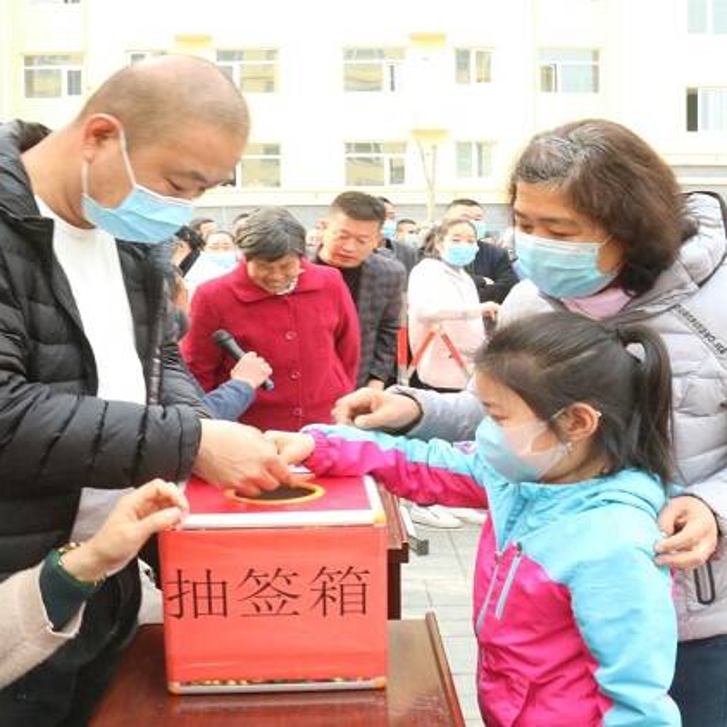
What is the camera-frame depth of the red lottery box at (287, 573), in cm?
142.6
